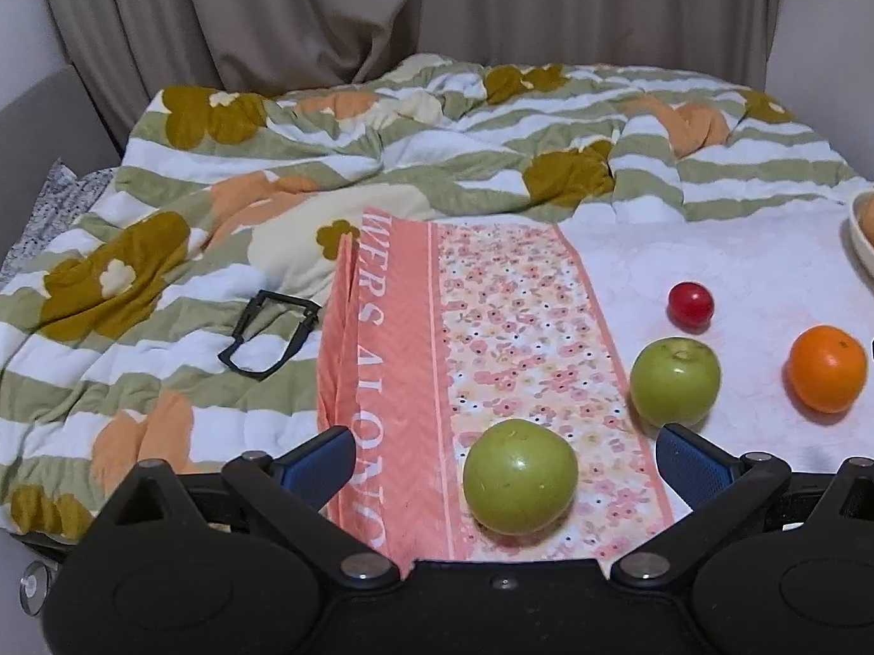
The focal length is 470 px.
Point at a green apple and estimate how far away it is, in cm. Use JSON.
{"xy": [519, 479], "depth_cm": 20.0}
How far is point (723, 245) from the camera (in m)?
0.370
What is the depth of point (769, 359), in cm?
28.8
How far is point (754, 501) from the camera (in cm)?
7.7
